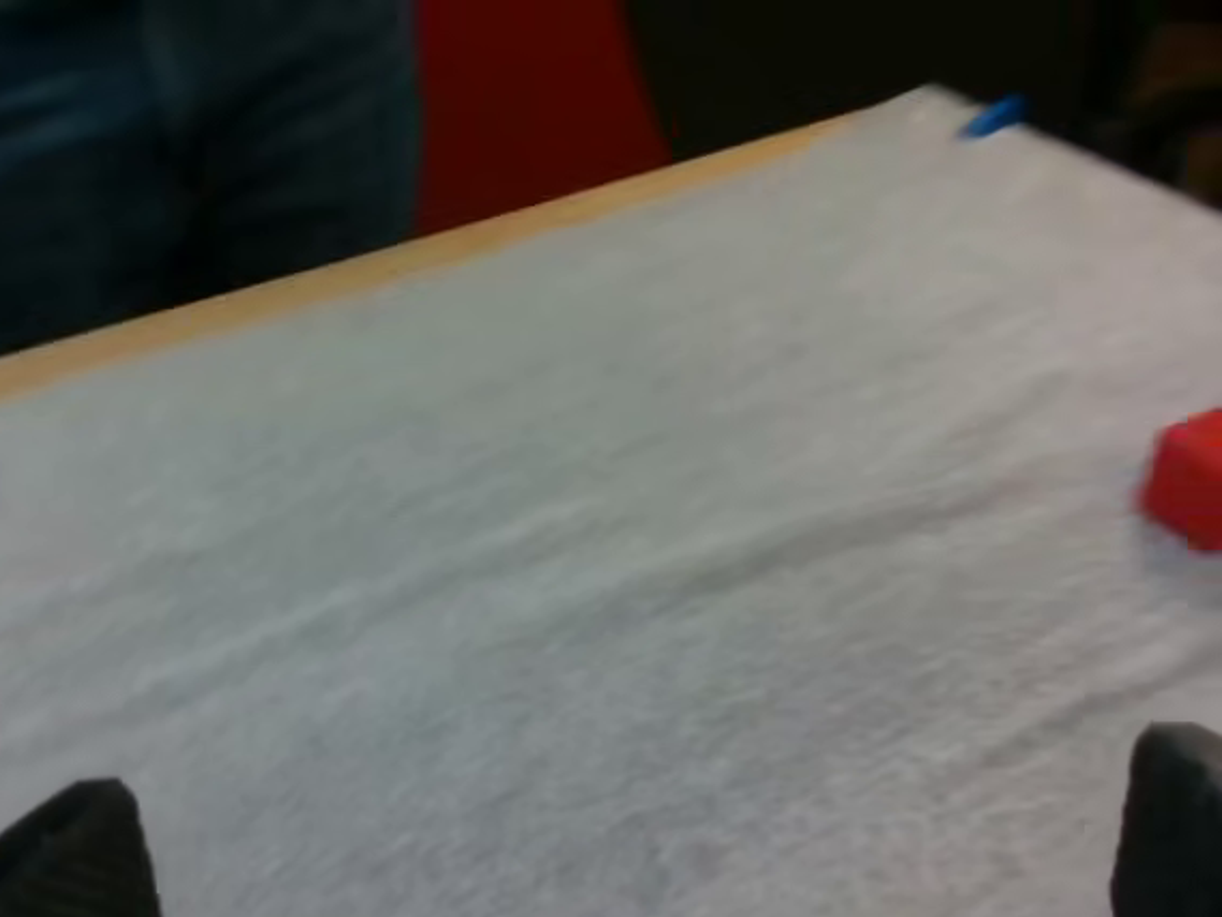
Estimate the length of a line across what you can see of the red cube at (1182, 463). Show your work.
Physical size ≈ 4.5 cm
Edge pixels: (1182, 424), (1182, 535)
Apparent size = 535 − 424 = 111 px
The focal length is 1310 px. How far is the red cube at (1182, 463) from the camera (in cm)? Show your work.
Depth = focal length × physical size ÷ apparent size = 1310 × 4.5 ÷ 111 = 53.1 cm
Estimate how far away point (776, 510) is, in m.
0.561
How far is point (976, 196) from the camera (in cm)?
78.8
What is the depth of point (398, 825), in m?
0.439
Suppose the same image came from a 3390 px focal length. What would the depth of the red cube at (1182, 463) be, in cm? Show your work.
Depth = focal length × physical size ÷ apparent size = 3390 × 4.5 ÷ 111 = 137.4 cm
